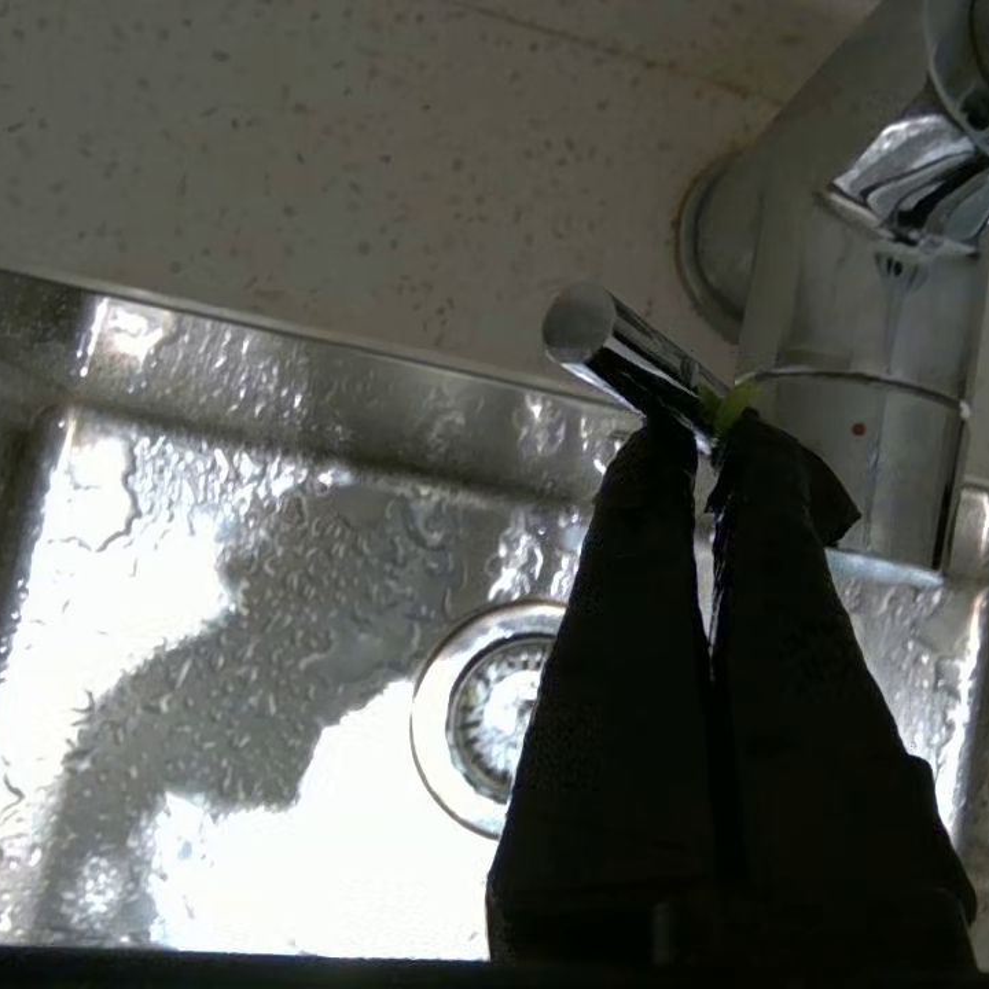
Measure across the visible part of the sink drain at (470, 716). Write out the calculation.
Physical size ≈ 9.6 cm
Edges: (444, 808), (502, 607)
Size in the image = sqrt((502 - 444)^2 + (808 - 607)^2) = 209 px
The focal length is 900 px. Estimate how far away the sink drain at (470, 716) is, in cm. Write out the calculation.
Depth = focal length * physical size / size in the image = 900 * 9.6 / 209 = 41.3 cm
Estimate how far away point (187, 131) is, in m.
0.210
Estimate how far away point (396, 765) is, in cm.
41.2
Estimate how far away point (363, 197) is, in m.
0.217
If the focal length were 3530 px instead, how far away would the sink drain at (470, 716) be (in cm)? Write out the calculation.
Depth = focal length * physical size / size in the image = 3530 * 9.6 / 209 = 162.1 cm
